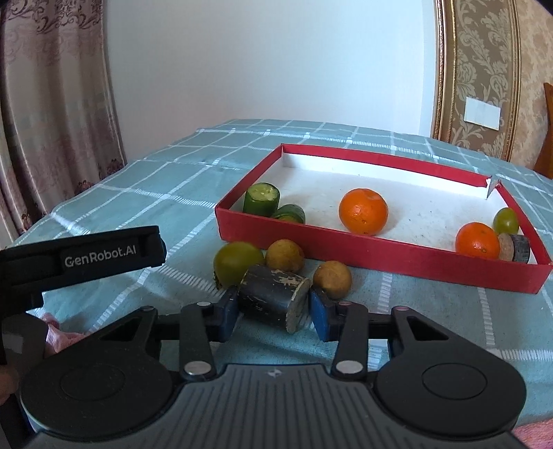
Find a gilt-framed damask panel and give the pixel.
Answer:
(483, 69)

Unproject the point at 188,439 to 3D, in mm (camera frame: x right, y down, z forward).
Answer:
(-15, 38, 34)

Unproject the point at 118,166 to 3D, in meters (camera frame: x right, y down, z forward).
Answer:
(-0.695, -0.289, 0.983)

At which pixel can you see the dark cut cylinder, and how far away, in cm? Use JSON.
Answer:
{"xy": [272, 297], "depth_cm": 13.4}

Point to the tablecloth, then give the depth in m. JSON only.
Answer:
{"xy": [166, 193], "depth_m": 0.321}

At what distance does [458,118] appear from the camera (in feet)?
2.151

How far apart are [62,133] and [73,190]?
23.5cm

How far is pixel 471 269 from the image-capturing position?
156 millimetres

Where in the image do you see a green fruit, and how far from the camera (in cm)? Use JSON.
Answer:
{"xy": [236, 262], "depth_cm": 16.5}

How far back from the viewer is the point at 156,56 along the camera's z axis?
74.6cm

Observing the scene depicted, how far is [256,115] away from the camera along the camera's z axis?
85.7 centimetres

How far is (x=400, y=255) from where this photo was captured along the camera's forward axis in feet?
0.565

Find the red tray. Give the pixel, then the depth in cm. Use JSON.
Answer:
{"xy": [380, 256], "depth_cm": 18.0}

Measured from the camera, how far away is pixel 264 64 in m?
0.750

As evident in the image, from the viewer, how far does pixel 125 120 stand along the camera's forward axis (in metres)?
0.895

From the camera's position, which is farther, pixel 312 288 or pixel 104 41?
pixel 104 41

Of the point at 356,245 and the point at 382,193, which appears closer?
the point at 356,245

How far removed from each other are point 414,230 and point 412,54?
31.79 inches

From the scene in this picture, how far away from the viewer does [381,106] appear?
2.538ft

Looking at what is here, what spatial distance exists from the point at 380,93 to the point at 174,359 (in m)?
0.931

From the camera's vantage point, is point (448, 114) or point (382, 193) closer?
point (382, 193)

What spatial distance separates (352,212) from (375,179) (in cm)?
14.4
